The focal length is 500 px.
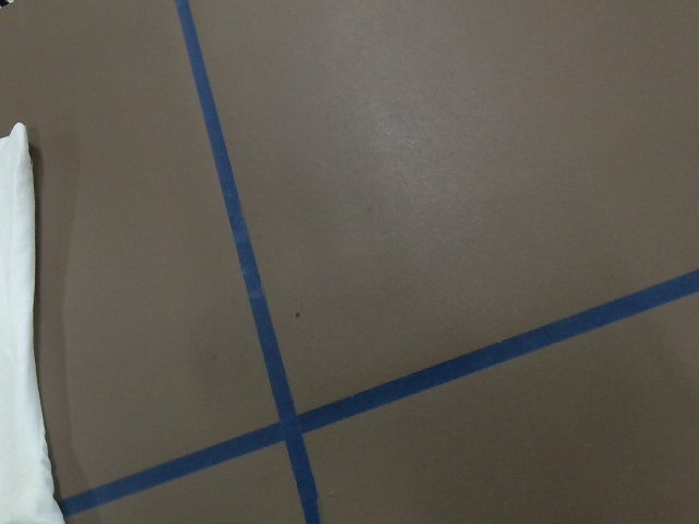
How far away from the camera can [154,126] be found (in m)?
0.352

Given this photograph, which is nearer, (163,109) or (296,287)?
(296,287)

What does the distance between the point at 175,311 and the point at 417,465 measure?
0.167 m

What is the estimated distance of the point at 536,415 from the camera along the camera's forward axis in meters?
0.248

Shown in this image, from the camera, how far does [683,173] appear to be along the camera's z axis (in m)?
0.265

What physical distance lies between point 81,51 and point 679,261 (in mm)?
429

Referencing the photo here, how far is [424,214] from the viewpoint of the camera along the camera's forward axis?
290 mm

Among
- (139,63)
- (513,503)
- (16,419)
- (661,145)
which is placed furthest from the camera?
(139,63)

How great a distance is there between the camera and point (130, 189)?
34.1cm

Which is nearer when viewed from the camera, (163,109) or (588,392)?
(588,392)

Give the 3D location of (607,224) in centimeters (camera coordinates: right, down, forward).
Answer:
(13.5, -1.9, 26.6)

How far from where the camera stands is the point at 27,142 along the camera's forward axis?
0.356 metres

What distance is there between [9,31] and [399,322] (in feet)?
1.336

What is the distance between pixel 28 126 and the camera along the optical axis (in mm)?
379

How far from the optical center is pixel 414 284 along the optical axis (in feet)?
0.918

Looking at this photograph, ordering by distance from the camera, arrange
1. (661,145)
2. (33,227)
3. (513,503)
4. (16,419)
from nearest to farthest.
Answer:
1. (513,503)
2. (661,145)
3. (16,419)
4. (33,227)

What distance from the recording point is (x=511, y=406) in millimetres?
252

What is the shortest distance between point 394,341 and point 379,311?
0.018m

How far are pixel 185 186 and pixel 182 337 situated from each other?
10.0 centimetres

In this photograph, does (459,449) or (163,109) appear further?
(163,109)

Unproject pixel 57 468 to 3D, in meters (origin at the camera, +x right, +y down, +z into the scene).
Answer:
(-0.172, 0.122, 0.295)

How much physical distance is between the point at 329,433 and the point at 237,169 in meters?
0.173

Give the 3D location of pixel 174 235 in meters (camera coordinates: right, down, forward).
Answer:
(-0.113, -0.016, 0.323)
